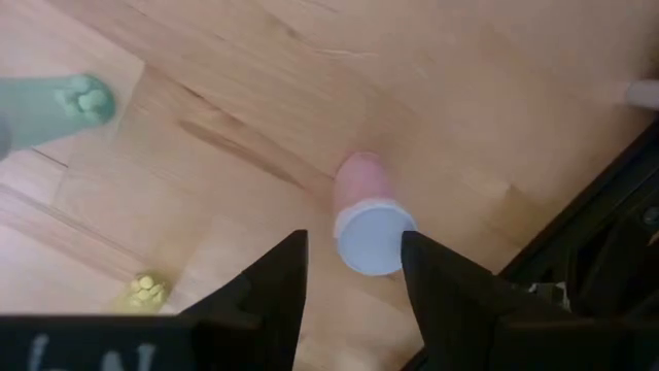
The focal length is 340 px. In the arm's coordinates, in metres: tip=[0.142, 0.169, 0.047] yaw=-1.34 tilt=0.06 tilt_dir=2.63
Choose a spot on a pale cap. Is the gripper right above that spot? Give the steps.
Pale cap: pixel (367, 210)
Where the gripper would land: (359, 240)
Offset right in the image ≈ 0.001 m
Offset up in the image ≈ 0.010 m
Image right, in the arm's axes = (cos(yaw), sin(yaw)) = (cos(-1.34), sin(-1.34)) = (0.229, -0.973)
Image up, in the arm's axes = (-sin(yaw), cos(yaw)) = (0.973, 0.229)
Move = offset right · image right + offset up · image up = 0.001 · (0.229, -0.973) + 0.010 · (0.973, 0.229) = (0.010, 0.001) m
New position = tip + move = (0.142, 0.169) + (0.010, 0.001) = (0.152, 0.170) m
Distance to move = √(0.010² + 0.001²) = 0.010 m
Lined up (within 0.02 m)? 0.010 < 0.02, so yes
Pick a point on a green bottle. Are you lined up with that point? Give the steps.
Green bottle: pixel (46, 108)
Where the gripper would land: (359, 240)
Offset right in the image ≈ -0.114 m
Offset up in the image ≈ 0.038 m
Image right, in the arm's axes = (cos(yaw), sin(yaw)) = (cos(-1.34), sin(-1.34)) = (0.229, -0.973)
Image up, in the arm's axes = (-sin(yaw), cos(yaw)) = (0.973, 0.229)
Move = offset right · image right + offset up · image up = -0.114 · (0.229, -0.973) + 0.038 · (0.973, 0.229) = (0.011, 0.120) m
New position = tip + move = (0.142, 0.169) + (0.011, 0.120) = (0.153, 0.289) m
Distance to move = √(0.011² + 0.120²) = 0.121 m
Lined up (within 0.02 m)? 0.121 ≥ 0.02, so no
